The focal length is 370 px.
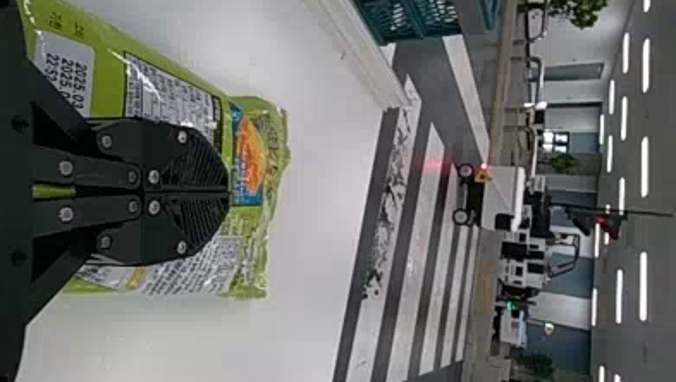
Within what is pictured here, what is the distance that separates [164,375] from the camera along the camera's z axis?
27.6cm

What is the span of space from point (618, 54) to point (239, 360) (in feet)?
42.614

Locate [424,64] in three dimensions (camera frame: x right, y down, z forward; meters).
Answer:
(0.709, -1.043, 3.056)

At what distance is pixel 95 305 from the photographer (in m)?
0.232

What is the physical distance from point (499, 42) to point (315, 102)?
727.8 centimetres

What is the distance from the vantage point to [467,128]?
4.726 m

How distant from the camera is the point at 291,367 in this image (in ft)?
1.360

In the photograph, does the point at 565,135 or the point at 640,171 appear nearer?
the point at 640,171

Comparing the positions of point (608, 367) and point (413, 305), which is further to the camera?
point (608, 367)

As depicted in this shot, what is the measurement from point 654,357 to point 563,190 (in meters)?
7.392

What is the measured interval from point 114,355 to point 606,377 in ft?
40.155

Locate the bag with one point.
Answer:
[253, 126]

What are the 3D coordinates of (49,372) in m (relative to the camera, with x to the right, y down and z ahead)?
(-0.165, 0.104, 0.215)

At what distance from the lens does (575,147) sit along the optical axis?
39.462 feet

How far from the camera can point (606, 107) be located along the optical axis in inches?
442.60

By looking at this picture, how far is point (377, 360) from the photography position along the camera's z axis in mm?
2640

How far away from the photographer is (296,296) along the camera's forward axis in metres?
0.415

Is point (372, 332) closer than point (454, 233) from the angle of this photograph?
Yes
